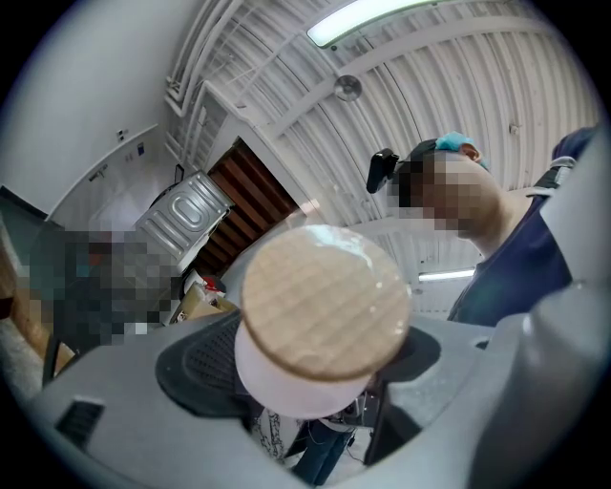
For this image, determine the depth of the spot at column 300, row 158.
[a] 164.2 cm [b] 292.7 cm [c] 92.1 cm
[a] 164.2 cm
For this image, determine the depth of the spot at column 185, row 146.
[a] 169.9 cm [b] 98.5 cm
[a] 169.9 cm
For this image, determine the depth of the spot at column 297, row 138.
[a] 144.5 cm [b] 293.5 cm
[a] 144.5 cm
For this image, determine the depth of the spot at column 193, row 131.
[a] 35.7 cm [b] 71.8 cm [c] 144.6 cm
[c] 144.6 cm
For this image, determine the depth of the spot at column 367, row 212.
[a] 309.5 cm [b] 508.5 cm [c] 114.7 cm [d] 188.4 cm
[d] 188.4 cm
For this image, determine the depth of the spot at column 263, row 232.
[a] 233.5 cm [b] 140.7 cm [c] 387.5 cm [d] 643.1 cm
[a] 233.5 cm
